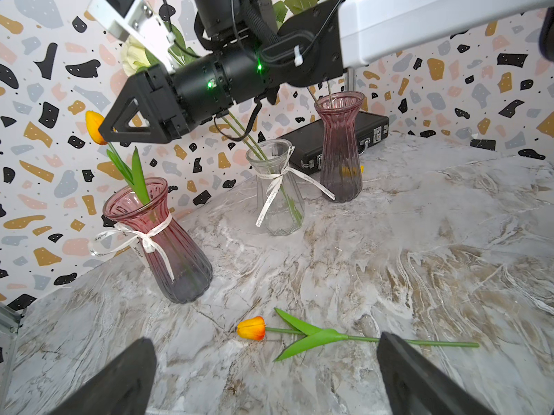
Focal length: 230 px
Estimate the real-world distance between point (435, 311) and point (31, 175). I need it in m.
0.760 m

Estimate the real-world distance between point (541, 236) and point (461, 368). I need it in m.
0.283 m

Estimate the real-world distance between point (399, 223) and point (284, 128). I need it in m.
0.495 m

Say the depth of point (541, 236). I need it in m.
0.411 m

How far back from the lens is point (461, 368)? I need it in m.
0.293 m

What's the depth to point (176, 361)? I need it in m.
0.358 m

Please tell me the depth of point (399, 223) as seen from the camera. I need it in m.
0.486 m

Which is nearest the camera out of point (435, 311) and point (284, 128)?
point (435, 311)

